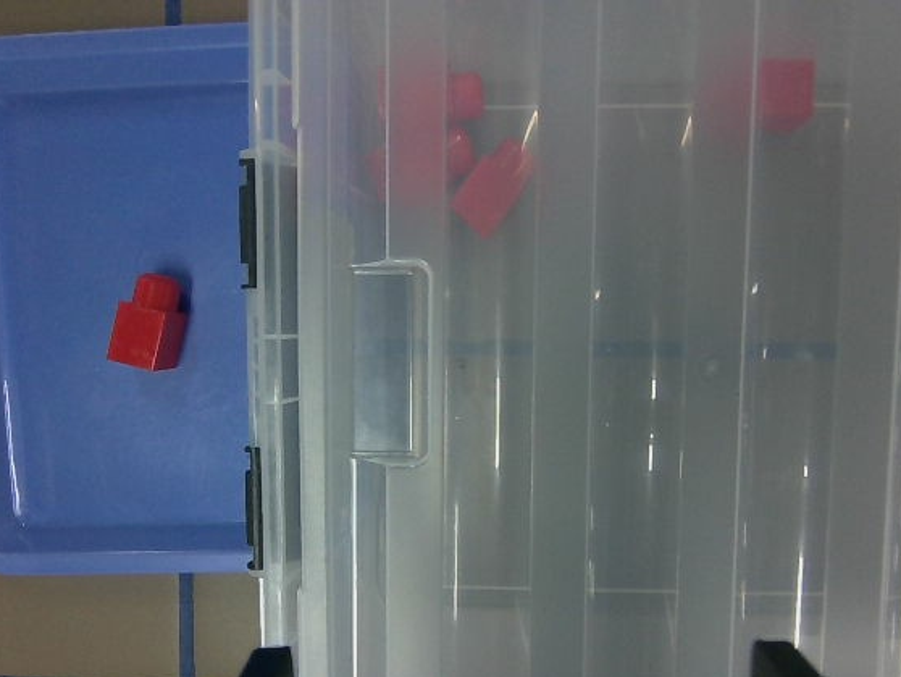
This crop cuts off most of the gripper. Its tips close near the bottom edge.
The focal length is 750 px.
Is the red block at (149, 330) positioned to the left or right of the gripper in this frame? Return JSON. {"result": "left"}
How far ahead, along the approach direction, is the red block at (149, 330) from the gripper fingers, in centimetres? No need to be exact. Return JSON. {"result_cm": 30}
